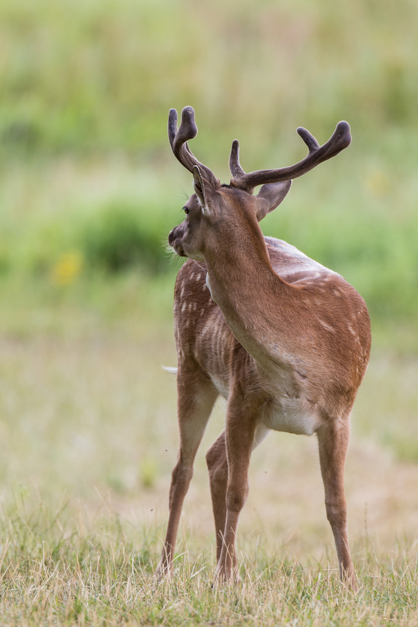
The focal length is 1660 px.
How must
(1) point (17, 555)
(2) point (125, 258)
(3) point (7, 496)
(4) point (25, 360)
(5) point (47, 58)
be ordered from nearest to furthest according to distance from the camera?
(1) point (17, 555)
(3) point (7, 496)
(4) point (25, 360)
(2) point (125, 258)
(5) point (47, 58)

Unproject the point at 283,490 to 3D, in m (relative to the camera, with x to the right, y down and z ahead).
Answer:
(0.68, 1.64, 15.34)

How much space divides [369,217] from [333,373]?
2471cm

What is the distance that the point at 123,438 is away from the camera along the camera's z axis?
17.2m

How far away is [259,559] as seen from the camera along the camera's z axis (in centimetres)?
843

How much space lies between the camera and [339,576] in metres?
7.22

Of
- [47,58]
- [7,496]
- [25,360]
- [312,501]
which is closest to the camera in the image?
[7,496]

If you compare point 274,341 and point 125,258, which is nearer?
point 274,341

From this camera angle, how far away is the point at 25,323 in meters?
27.2

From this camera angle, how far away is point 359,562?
8.90m

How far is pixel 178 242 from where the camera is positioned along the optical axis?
274 inches

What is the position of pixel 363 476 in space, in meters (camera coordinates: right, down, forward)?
(1.44, 1.52, 15.41)

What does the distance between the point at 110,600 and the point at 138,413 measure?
1244cm

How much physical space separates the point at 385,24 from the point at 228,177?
12267 mm

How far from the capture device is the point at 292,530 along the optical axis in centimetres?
1143

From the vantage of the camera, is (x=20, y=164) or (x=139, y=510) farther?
(x=20, y=164)

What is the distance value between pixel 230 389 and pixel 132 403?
11946 millimetres

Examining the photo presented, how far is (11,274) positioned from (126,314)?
11.7 ft

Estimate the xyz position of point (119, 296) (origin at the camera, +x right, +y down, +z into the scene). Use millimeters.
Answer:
(-1609, -309, 29922)

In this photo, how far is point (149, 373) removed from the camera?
2217 cm

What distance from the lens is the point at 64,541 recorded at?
828 centimetres

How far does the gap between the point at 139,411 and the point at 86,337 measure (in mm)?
7796

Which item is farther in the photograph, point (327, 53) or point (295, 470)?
point (327, 53)
